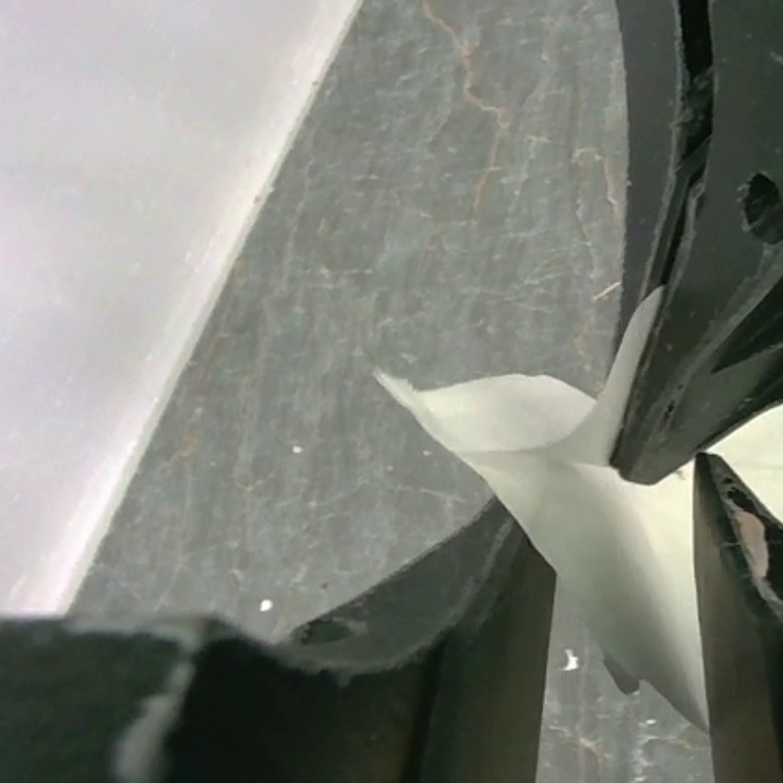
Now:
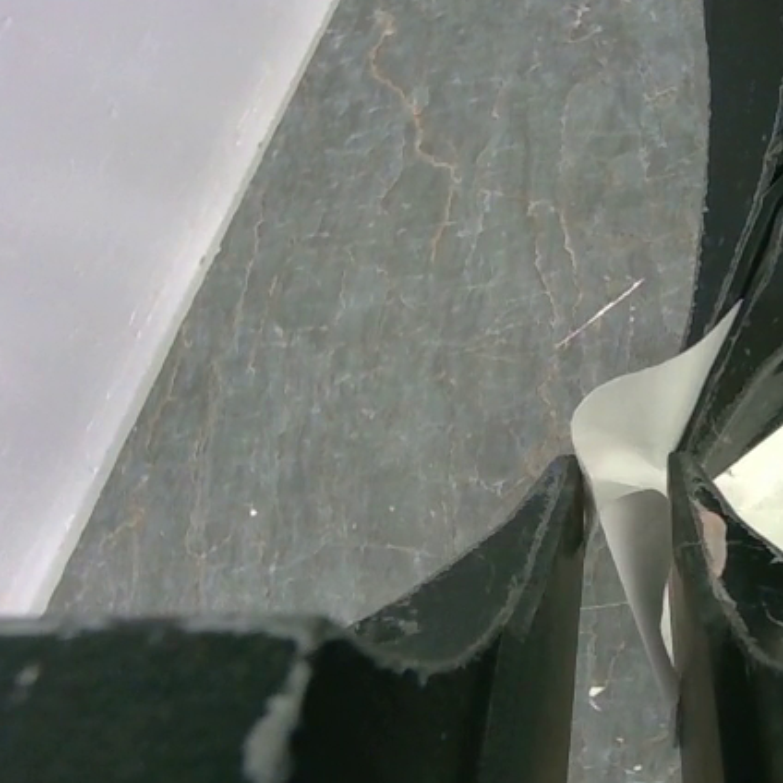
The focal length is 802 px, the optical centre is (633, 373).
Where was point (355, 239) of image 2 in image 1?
[401, 182]
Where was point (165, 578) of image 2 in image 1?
[215, 508]
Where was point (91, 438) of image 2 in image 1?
[150, 370]
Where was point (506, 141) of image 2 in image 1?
[554, 85]
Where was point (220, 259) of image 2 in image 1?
[273, 199]
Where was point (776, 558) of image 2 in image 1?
on the gripper
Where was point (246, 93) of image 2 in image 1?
[300, 31]
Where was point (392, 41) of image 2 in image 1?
out of view
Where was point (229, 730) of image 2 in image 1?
on the gripper
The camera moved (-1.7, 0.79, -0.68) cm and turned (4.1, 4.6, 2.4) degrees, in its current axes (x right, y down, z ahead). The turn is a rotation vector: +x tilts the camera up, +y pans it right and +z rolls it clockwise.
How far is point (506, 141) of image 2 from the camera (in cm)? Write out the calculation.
In image 1: (554, 85)
Lens distortion: small
Corrected for the turn = (554, 85) rotated by (-4.1, -4.6, -2.4) degrees = (480, 150)
Disparity in x = 480 - 506 = -26 px
Pixels from centre = 480 - 633 = -153 px
Depth = (focal length * move right - pixels from centre * move ahead) / disparity = (802 * (-1.7) - (-153) * (-0.68)) / (-26) = (-1363.4 - 104.04) / (-26) = -1467.44 / (-26) = 56.4 cm
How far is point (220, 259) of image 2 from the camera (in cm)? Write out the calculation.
In image 1: (273, 199)
Lens distortion: small
Corrected for the turn = (273, 199) rotated by (-4.1, -4.6, -2.4) degrees = (192, 269)
Disparity in x = 192 - 220 = -28 px
Pixels from centre = 192 - 633 = -441 px
Depth = (focal length * move right - pixels from centre * move ahead) / disparity = (802 * (-1.7) - (-441) * (-0.68)) / (-28) = (-1363.4 - 299.88) / (-28) = -1663.28 / (-28) = 59.4 cm
